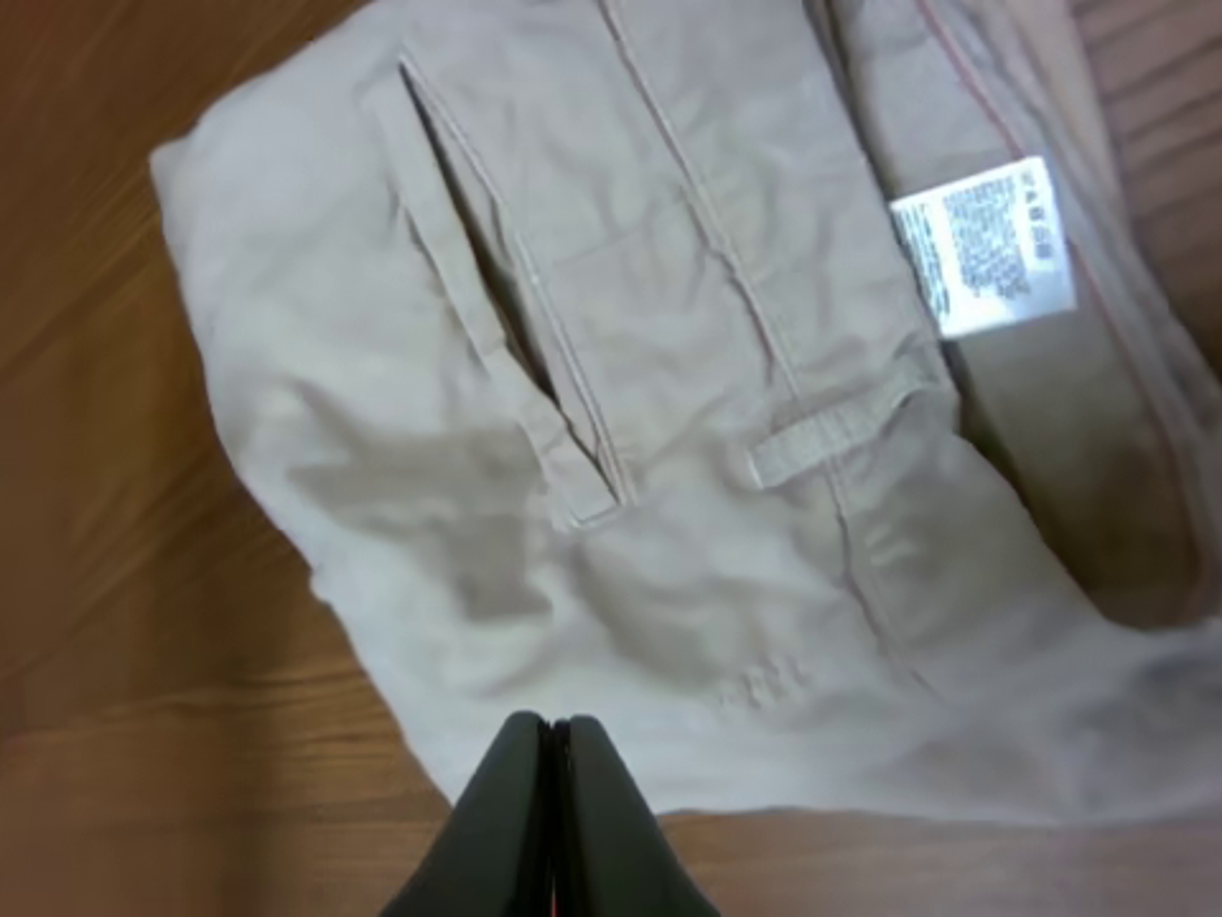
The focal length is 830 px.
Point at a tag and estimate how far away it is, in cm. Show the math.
Position in the image: (978, 227)
Edge pixels: (966, 180), (1010, 321)
Apparent size = √((1010 - 966)² + (321 - 180)²) = 148 px
Actual size ≈ 3.7 cm
Distance from the camera = focal length · actual size / apparent size = 830 · 3.7 / 148 = 20.8 cm
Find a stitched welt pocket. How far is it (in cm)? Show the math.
Position in the image: (584, 492)
Edge pixels: (376, 85), (597, 519)
Apparent size = √((597 - 376)² + (519 - 85)²) = 487 px
Actual size ≈ 13.5 cm
Distance from the camera = focal length · actual size / apparent size = 830 · 13.5 / 487 = 23.0 cm
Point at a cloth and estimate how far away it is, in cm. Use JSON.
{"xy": [584, 383], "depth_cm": 23.5}
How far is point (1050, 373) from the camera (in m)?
0.213
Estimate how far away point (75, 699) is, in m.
0.518
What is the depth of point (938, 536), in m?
0.210
